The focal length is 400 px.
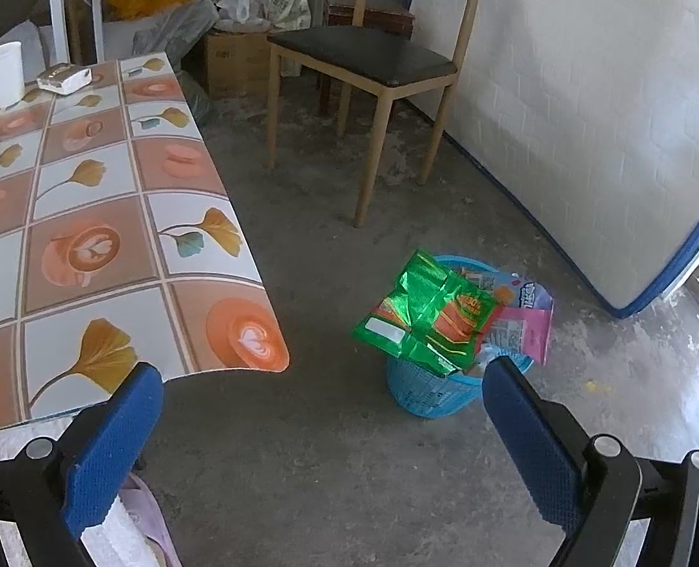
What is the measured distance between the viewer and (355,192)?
3.665ft

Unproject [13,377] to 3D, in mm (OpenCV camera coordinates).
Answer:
(-180, 56, 154)

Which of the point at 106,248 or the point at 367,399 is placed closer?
the point at 106,248

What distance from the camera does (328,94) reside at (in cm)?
136.2

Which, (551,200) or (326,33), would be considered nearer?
(326,33)

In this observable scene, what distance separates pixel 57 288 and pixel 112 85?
37.6 centimetres

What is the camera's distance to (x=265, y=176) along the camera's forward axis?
109.9cm

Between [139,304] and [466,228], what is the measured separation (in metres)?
1.006

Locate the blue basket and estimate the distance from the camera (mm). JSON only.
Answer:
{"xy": [428, 390], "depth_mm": 614}

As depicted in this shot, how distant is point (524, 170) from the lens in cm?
115.1

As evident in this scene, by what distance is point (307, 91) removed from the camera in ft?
5.092

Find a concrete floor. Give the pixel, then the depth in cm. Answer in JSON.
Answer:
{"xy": [357, 506], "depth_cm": 57.8}

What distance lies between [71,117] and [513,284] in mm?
648

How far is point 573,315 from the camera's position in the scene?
3.054ft

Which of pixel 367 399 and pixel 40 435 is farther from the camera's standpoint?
pixel 367 399

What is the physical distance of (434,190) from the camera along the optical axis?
3.906 feet

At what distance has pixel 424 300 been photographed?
580mm

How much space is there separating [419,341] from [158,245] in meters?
0.363

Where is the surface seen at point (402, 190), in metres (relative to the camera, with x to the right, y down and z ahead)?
(0.162, -0.278, 1.159)
